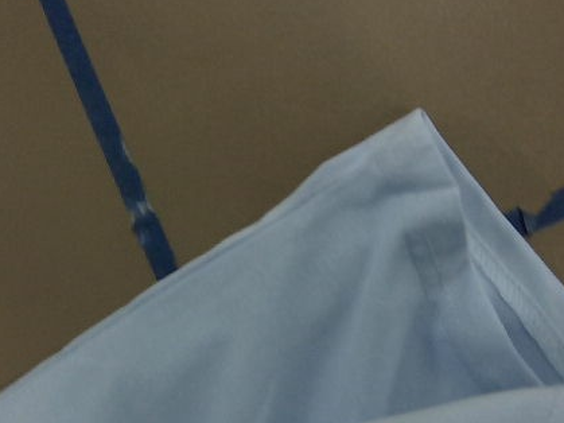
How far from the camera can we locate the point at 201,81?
0.23m

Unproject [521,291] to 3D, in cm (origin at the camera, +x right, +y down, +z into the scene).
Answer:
(8.0, 2.7, 21.3)

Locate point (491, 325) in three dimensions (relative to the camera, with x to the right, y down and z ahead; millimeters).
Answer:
(70, 38, 214)

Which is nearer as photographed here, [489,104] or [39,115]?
[489,104]

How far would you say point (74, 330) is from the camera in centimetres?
23.4

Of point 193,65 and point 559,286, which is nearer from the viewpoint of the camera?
point 559,286

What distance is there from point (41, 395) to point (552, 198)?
0.20 m

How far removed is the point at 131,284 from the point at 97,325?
0.065ft

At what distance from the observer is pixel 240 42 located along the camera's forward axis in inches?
9.17

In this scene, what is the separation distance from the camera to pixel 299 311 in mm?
222

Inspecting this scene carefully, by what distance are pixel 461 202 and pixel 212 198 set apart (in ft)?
0.29

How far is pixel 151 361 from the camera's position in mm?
226

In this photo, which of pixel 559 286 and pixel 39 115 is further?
pixel 39 115

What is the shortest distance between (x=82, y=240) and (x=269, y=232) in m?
0.07

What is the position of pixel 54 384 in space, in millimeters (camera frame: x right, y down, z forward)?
(-84, 64, 231)

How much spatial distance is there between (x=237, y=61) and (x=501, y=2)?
0.319ft

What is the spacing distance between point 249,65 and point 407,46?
58 mm

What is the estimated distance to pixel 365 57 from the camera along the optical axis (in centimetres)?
22.6

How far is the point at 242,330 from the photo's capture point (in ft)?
0.73

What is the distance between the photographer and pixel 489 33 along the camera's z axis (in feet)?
0.73

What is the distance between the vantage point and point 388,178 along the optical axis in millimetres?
219
